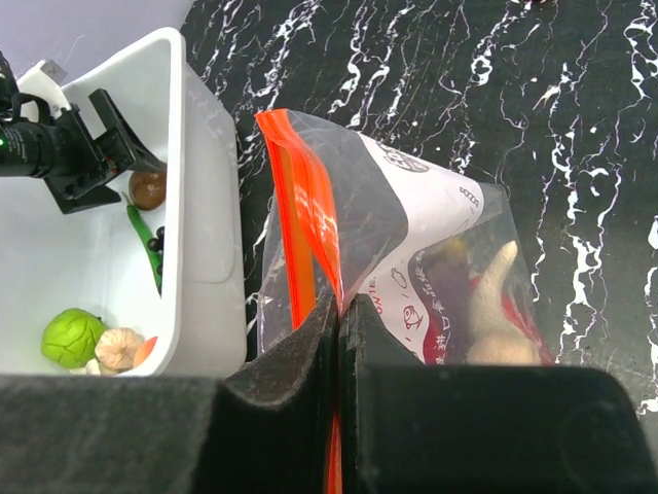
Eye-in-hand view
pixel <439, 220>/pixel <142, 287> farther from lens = Pixel <142, 287>
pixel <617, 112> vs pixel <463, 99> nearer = Pixel <617, 112>
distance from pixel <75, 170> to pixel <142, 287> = 16.3cm
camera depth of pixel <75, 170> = 52.6cm
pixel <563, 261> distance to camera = 38.0cm
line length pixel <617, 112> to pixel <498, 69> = 13.8cm
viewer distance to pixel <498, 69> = 48.7cm
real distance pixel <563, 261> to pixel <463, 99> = 22.0cm
